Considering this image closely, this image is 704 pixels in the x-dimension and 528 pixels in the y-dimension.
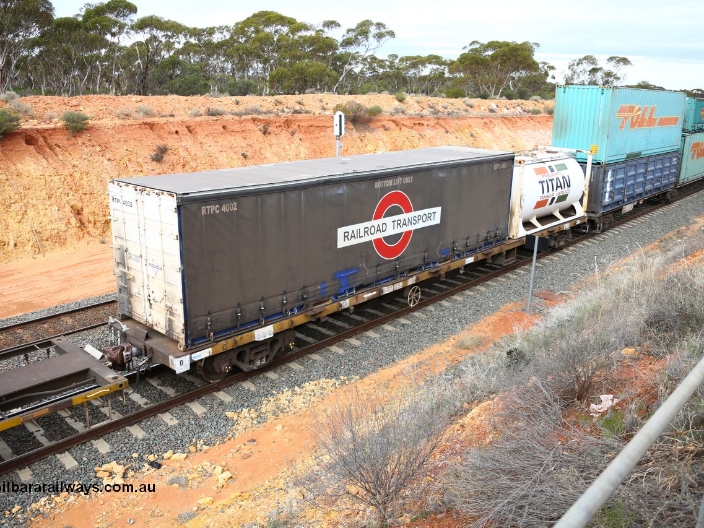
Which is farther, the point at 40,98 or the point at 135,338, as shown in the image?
the point at 40,98

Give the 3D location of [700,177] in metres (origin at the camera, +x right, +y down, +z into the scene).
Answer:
(18.82, -4.65, 29.63)

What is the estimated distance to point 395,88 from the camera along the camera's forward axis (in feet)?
234

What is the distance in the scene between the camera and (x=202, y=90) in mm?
43407

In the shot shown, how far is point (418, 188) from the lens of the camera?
12.1 metres

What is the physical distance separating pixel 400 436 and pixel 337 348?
518cm

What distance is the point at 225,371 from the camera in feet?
30.9

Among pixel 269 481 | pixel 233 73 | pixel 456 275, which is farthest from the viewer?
pixel 233 73

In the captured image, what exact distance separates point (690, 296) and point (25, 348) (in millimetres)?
10936

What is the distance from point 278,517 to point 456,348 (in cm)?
623

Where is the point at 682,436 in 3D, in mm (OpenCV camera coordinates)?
(2658, 1390, 4410)

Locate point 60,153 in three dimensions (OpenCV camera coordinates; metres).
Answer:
(-11.10, -4.20, 20.39)

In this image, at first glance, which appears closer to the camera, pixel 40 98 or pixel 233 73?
pixel 40 98

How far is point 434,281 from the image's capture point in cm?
1517

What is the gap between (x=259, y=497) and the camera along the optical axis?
6664 millimetres

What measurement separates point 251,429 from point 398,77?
2743 inches

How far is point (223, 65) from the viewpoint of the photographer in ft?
173

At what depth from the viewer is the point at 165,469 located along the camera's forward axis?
7.35 metres

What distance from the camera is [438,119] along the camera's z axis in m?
37.7

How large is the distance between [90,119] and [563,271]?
1977 cm

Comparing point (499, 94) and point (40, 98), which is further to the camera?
point (499, 94)

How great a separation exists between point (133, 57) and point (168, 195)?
1720 inches

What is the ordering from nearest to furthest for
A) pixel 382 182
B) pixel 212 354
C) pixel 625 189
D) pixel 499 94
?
pixel 212 354 → pixel 382 182 → pixel 625 189 → pixel 499 94
